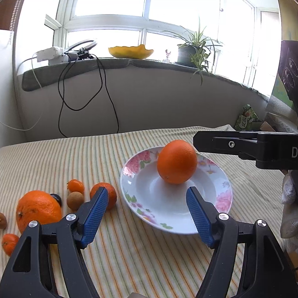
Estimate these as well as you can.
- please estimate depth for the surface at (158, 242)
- Looking through the camera, the surface at (158, 242) is about 14.7 centimeters away.
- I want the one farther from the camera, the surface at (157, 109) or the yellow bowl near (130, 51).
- Of the surface at (157, 109) and the yellow bowl near (130, 51), the one farther from the camera is the surface at (157, 109).
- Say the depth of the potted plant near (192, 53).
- The distance from the camera to the potted plant near (192, 53) is 43.8 centimeters.
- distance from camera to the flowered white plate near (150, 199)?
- In this image, the depth of the flowered white plate near (150, 199) is roughly 19.6 centimeters.
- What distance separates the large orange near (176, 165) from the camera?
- Relative to the camera, the large orange near (176, 165) sits at a depth of 19.6 centimeters.
